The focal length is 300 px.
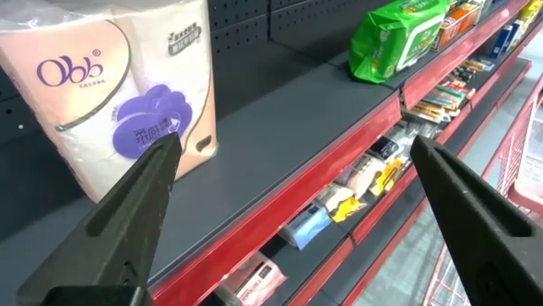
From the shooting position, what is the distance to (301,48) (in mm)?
625

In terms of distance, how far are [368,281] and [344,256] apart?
17.22 inches

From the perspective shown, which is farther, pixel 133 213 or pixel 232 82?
pixel 232 82

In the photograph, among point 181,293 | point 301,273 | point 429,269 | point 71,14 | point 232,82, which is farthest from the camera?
point 429,269

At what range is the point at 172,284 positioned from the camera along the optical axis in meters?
0.278

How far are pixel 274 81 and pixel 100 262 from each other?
47.9 cm

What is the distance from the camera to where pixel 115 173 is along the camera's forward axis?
0.297 metres

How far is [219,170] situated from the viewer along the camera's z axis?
36.6cm

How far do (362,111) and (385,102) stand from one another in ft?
0.170

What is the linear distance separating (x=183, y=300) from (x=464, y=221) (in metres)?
0.269

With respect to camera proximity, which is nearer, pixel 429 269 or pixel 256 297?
pixel 256 297

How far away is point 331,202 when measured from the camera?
2.659 feet

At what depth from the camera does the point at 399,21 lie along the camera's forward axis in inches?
17.35

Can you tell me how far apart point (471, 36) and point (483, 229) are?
2.524 feet

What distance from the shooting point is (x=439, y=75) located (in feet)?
1.939

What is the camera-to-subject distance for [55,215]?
33.5 centimetres

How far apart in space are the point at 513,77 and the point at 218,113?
2.484 metres

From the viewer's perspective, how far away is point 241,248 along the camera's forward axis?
1.052 ft

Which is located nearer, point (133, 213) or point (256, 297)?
point (133, 213)

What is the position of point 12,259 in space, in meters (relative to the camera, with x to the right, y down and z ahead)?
(-0.257, 0.106, 0.300)

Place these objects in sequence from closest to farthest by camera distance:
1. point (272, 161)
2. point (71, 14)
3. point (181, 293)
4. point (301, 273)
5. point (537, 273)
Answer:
point (537, 273) < point (71, 14) < point (181, 293) < point (272, 161) < point (301, 273)

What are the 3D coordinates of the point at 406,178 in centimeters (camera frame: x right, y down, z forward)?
(41.5, 7.9, 93.3)

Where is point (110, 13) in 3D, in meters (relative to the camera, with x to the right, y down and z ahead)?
(-0.117, -0.101, 0.221)
